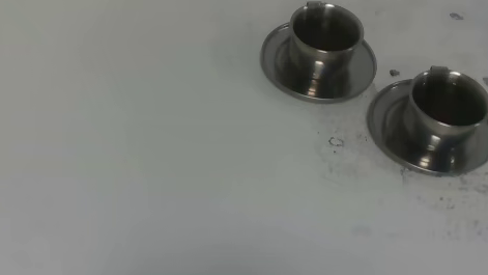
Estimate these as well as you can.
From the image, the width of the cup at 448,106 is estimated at 6.2 cm.
